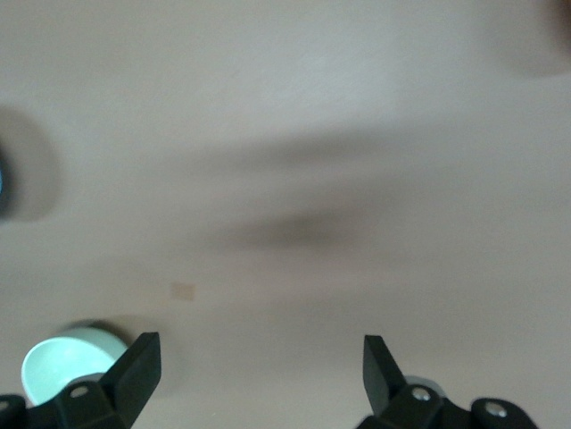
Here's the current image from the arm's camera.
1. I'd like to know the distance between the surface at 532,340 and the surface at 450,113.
About 28.8 centimetres.
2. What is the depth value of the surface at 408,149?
I'd say 35.6 centimetres.
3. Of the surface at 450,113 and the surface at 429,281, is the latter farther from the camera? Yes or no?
Yes.
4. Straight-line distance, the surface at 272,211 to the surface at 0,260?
approx 35.6 centimetres
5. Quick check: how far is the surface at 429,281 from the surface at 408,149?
roughly 15.4 centimetres
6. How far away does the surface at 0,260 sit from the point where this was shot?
About 43.4 centimetres from the camera.
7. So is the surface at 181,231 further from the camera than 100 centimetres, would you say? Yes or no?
No.
